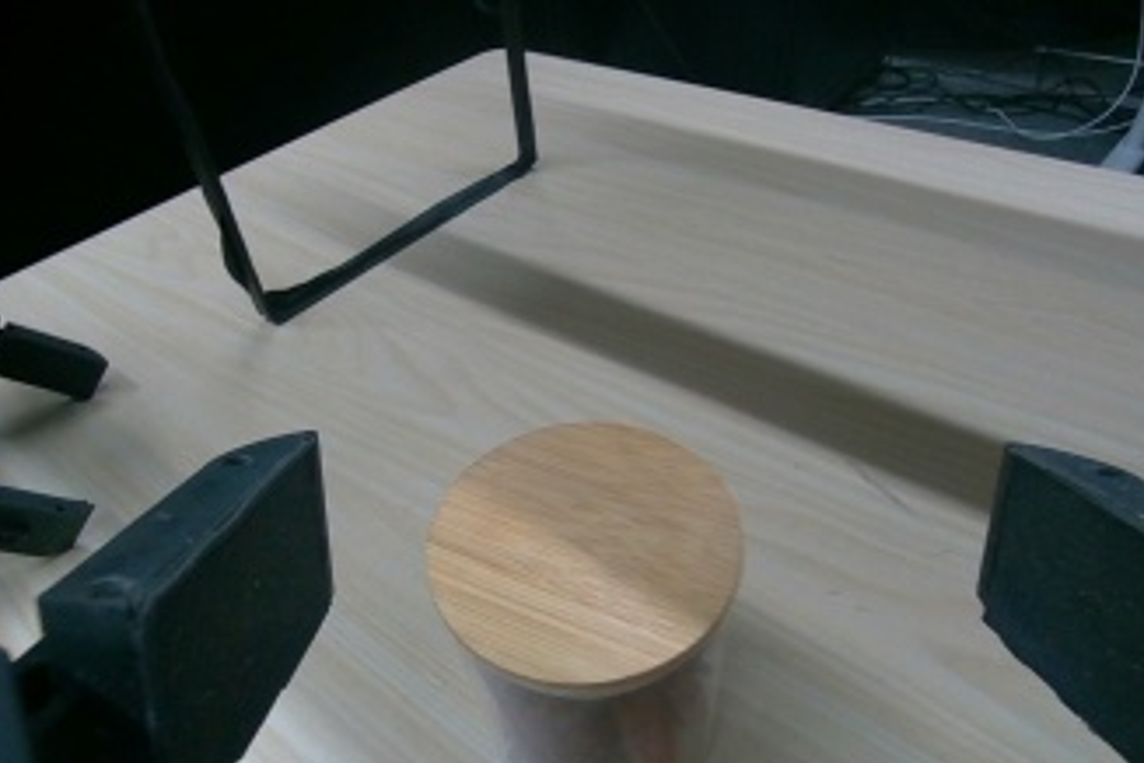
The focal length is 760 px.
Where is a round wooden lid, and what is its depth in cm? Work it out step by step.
Position in the image: (585, 537)
Edge pixels: (428, 558), (739, 558)
Apparent size = 739 - 428 = 311 px
Actual size ≈ 6.4 cm
Distance from the camera = focal length * actual size / apparent size = 760 * 6.4 / 311 = 15.6 cm
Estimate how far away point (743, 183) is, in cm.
45.0
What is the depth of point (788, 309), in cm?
35.9
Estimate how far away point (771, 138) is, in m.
0.493
